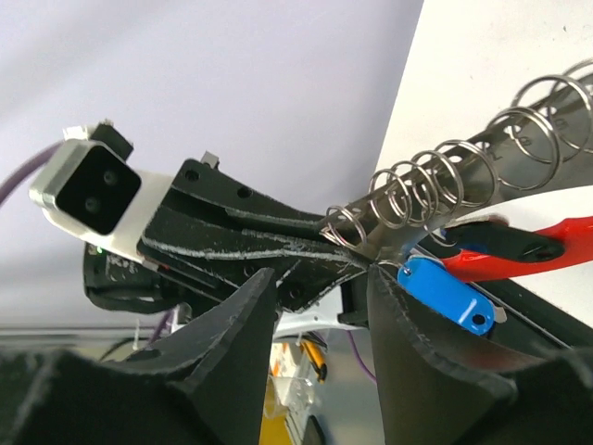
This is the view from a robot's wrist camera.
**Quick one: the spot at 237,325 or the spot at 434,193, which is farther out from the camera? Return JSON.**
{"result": "spot at 434,193"}

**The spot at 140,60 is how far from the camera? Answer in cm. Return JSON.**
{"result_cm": 60.4}

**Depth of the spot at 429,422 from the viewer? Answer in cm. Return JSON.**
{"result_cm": 6.0}

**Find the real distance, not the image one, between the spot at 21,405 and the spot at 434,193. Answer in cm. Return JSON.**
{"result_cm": 12.7}

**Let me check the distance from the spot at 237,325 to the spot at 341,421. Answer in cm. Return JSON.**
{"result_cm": 74.2}

